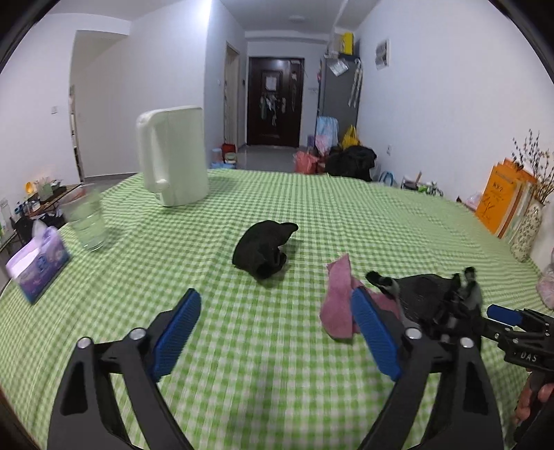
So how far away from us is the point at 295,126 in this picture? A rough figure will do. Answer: 429 centimeters
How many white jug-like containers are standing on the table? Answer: There is one white jug-like container on the table.
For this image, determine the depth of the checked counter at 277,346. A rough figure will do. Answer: 19 centimeters
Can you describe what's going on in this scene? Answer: A table with a green and white checked covering fills most of the view, with crumpled pieces of fabric, a white jug-like container, a clear cup and a purple pack on it. A gripper's dark fingers show at the bottom, and another gripper is at the right by some dark fabric. Behind the table are white walls and a dark door.
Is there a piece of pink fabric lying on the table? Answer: Yes, a crumpled piece of pink fabric is on the table.
